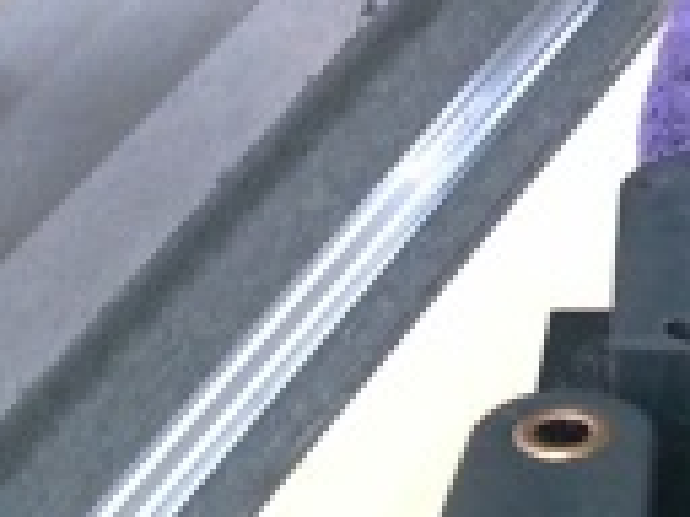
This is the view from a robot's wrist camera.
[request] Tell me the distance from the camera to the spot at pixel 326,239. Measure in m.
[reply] 1.37
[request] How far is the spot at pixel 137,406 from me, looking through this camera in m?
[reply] 1.36
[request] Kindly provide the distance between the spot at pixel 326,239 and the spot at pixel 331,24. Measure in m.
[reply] 0.35
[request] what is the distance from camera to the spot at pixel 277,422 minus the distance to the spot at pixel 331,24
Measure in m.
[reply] -0.29
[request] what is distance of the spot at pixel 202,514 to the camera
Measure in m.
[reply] 1.26
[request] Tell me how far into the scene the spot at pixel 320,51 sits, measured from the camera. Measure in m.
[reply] 1.54
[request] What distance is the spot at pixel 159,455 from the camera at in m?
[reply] 1.32
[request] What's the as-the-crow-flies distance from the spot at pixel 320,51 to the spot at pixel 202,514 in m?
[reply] 0.60
